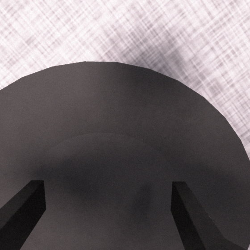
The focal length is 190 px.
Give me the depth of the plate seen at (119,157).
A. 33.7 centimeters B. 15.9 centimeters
B. 15.9 centimeters
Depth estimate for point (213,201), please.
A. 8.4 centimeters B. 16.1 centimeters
B. 16.1 centimeters
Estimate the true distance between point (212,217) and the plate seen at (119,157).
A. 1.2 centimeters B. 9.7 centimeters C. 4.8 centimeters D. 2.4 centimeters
B. 9.7 centimeters
